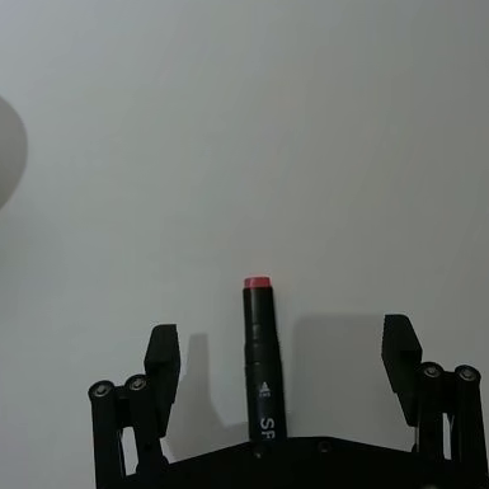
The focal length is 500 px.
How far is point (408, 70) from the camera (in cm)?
34.7
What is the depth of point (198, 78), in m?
0.323
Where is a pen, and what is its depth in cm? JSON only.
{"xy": [261, 360], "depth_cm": 23.7}
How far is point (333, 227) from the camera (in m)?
0.295
